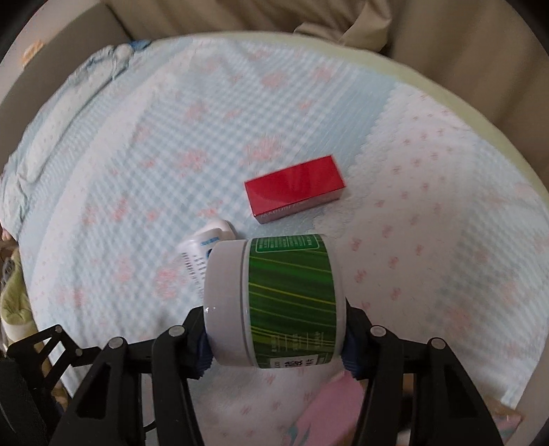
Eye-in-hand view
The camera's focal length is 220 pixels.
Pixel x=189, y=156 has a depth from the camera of 29.0 centimetres.
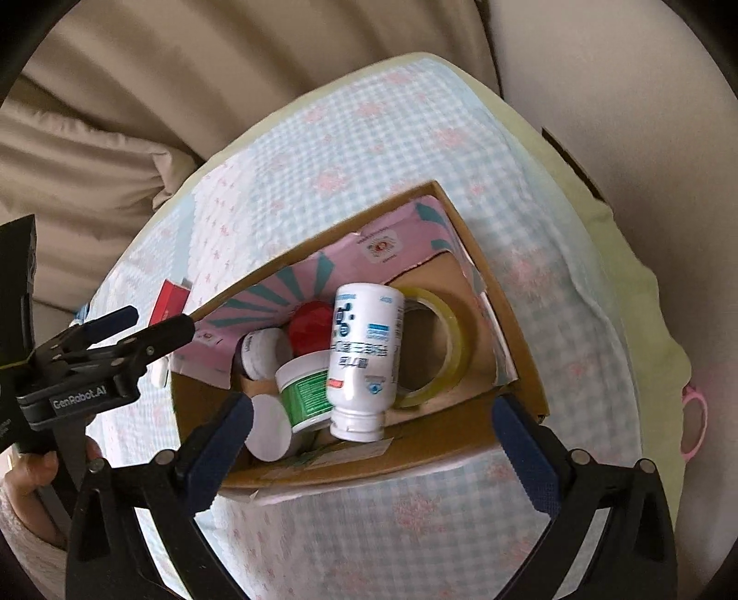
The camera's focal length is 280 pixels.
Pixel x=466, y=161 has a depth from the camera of 26.6 centimetres.
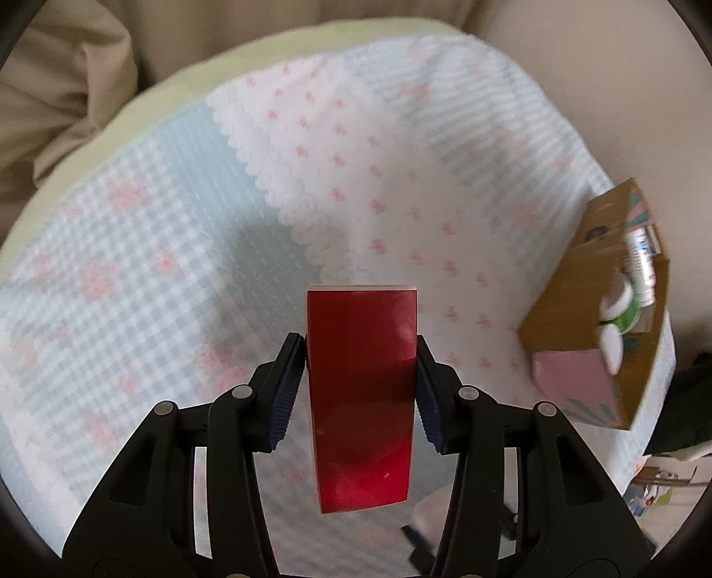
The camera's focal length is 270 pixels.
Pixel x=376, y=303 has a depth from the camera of 9.9 centimetres.
